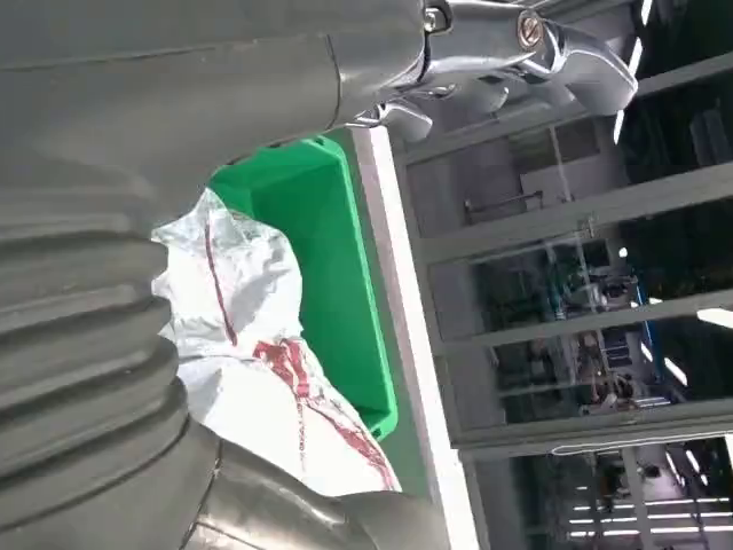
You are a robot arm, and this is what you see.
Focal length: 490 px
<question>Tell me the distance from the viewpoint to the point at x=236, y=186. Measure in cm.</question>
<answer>54.8 cm from the camera.</answer>
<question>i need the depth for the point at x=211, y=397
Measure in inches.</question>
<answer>Roughly 9.1 in.</answer>
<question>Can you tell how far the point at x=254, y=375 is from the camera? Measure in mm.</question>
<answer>Looks like 260 mm.</answer>
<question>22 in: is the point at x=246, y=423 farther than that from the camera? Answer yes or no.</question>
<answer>no</answer>
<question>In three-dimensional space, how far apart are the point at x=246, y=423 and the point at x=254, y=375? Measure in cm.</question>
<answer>roughly 2.9 cm</answer>
